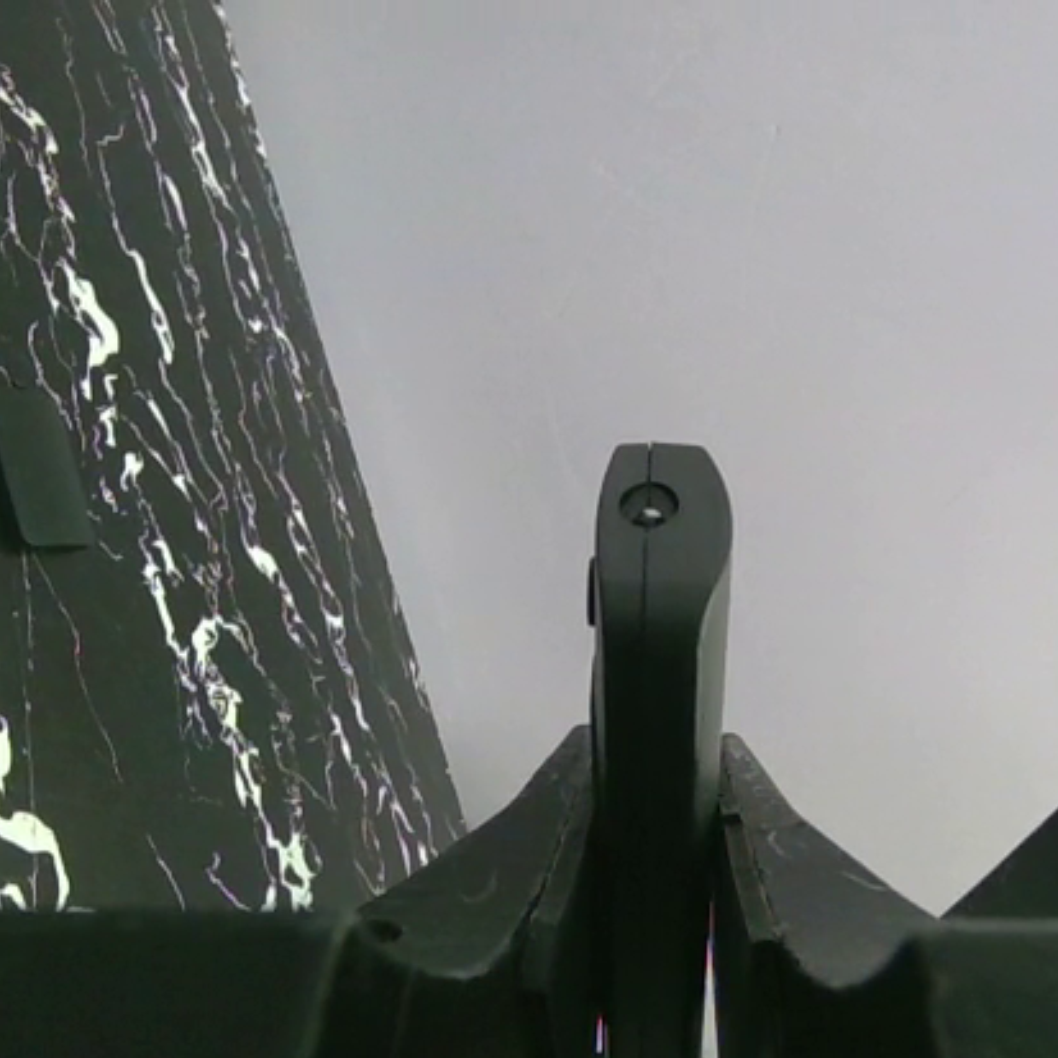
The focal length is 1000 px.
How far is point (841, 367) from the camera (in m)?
0.722
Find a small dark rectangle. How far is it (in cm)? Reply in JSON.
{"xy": [24, 416], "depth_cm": 35.1}
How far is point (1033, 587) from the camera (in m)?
0.747
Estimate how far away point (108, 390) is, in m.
0.409
